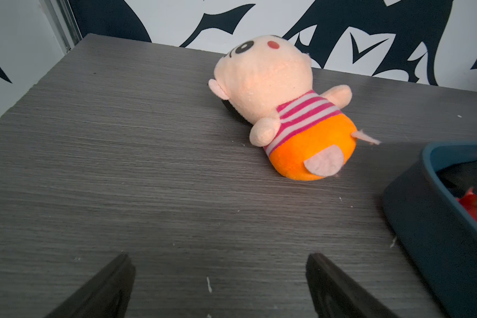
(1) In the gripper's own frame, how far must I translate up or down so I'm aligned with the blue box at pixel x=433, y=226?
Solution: 0.027 metres down
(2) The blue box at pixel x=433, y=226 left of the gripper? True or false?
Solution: false
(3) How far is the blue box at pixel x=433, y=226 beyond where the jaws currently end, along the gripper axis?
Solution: about 0.052 metres
